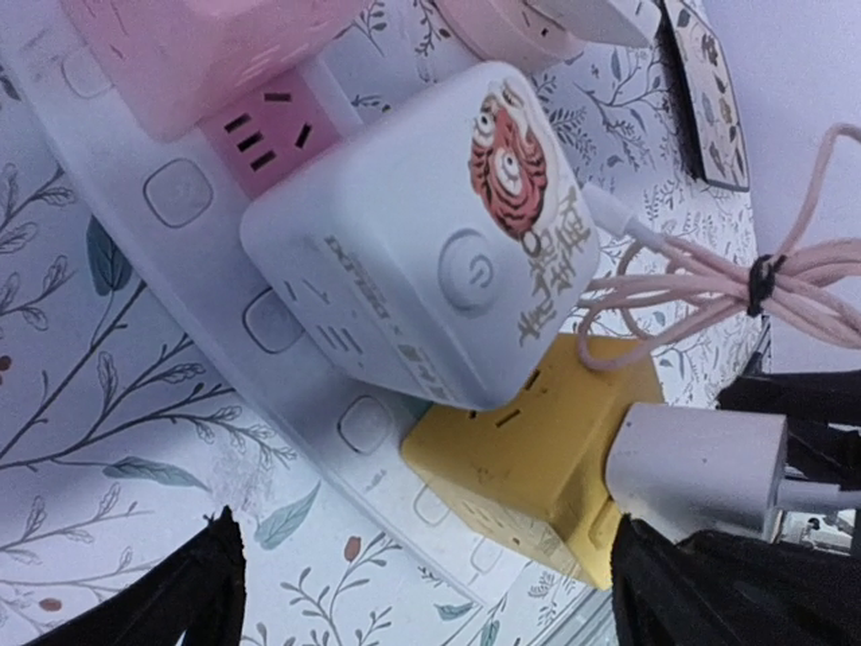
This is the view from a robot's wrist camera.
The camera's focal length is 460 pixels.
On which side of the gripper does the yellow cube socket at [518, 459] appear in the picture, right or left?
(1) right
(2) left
1
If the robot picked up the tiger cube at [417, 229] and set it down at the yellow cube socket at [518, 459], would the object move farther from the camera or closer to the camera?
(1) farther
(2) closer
1
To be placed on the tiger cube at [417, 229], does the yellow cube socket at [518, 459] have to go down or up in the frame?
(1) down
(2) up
2
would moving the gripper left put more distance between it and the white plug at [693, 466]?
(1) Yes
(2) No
1
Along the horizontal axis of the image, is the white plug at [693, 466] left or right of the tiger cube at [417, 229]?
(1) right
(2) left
1
